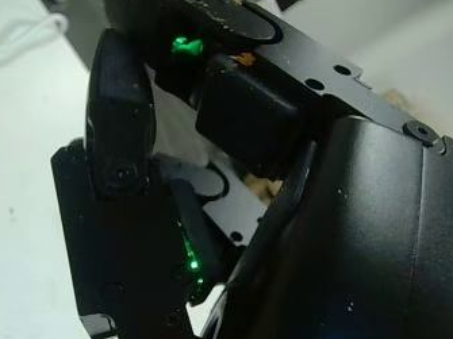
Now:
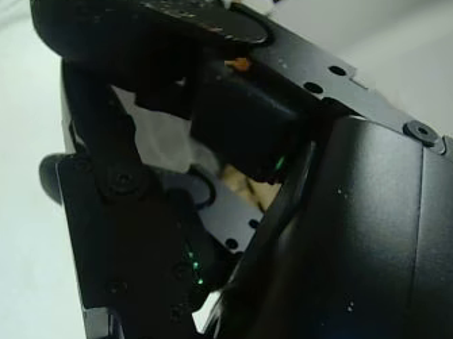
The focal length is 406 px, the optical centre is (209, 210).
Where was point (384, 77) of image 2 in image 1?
[399, 75]
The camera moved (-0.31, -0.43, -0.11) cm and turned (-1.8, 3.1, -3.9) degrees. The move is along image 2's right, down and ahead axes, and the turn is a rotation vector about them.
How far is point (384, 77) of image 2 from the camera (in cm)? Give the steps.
Match in image 1: (399, 75)
Lens distortion: small
Corrected for the turn = (399, 75) rotated by (1.8, -3.1, 3.9) degrees = (384, 77)
Parallax in x = 384 - 384 = 0 px, too small to triangulate
Estimated depth ≈ 285.8 cm
